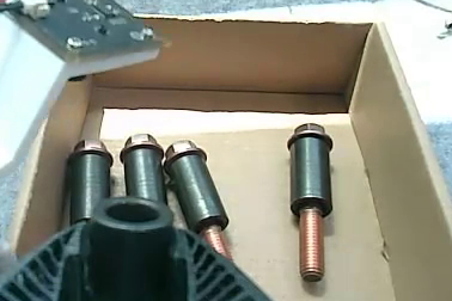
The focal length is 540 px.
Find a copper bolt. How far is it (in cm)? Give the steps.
Pixel: (312, 225)
Edges: (311, 207), (311, 281)
Apparent size = 281 - 207 = 74 px
True size ≈ 3.2 cm
Depth = focal length * true size / apparent size = 540 * 3.2 / 74 = 23.4 cm
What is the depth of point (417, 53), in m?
0.32
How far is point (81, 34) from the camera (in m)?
0.14
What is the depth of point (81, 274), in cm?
11.5
